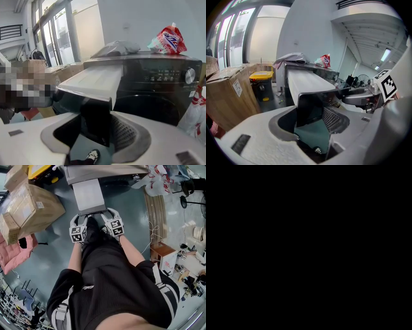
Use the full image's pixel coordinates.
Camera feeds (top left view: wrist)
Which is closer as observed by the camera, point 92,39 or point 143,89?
point 143,89

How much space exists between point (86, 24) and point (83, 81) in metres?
1.762

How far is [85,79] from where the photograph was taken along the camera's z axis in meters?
0.174

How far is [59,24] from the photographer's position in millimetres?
1423

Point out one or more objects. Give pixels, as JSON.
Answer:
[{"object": "washing machine", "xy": [161, 80]}]

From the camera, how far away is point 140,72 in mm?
253

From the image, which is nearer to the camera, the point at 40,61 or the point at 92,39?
the point at 40,61

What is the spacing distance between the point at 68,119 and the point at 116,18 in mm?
1297

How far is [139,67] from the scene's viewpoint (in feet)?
0.818

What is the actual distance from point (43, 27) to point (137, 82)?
3.554 m

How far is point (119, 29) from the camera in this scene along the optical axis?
898 mm

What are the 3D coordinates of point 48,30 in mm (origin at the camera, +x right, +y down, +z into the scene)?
(-1865, -1800, 1614)

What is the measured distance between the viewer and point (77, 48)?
1.625 meters

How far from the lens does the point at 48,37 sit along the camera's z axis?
1749mm

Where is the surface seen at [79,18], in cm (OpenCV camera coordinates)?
(-54.9, -156.0, 124.3)

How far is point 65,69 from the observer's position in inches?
25.34

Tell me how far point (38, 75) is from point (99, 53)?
550mm

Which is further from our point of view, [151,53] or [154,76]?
[151,53]
